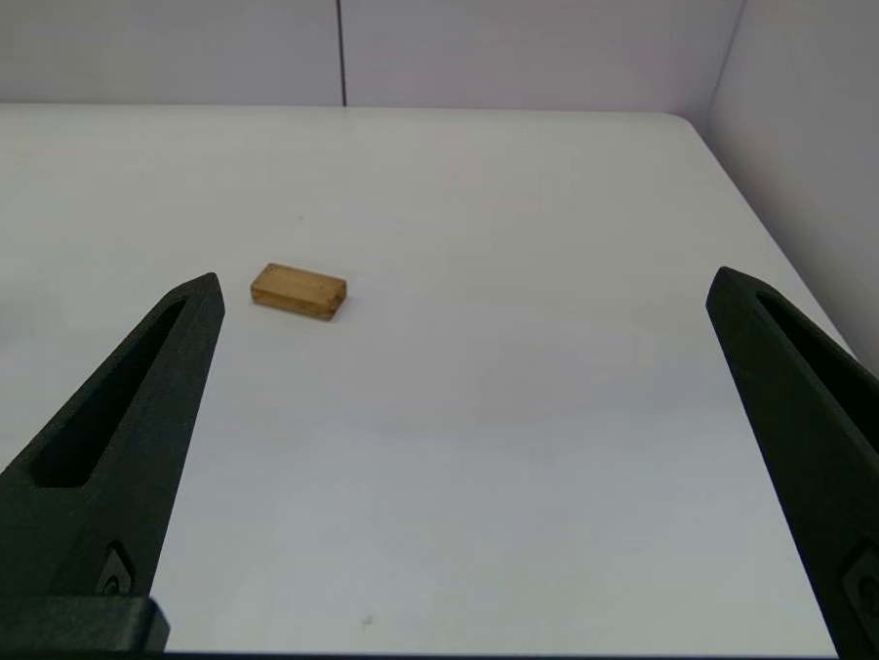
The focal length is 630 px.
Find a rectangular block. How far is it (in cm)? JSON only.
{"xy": [298, 289], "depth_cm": 40.0}
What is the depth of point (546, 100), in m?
0.646
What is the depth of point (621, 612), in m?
0.257
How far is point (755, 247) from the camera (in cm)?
47.0
